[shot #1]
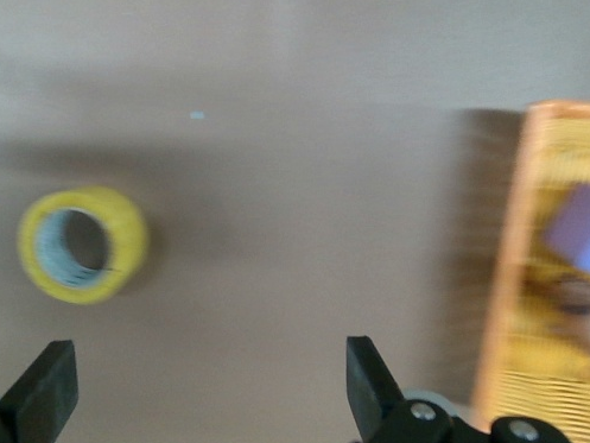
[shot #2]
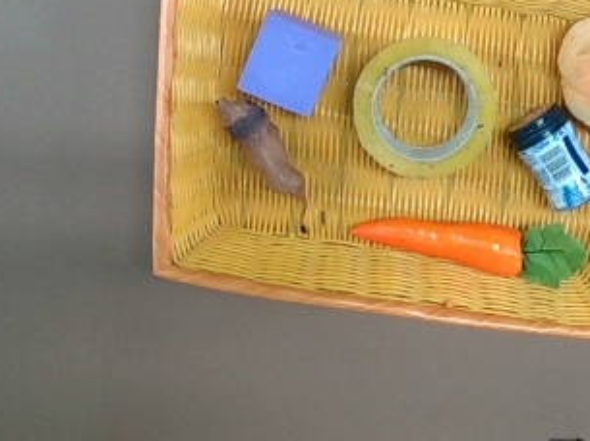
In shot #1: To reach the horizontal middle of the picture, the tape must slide right.
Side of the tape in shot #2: right.
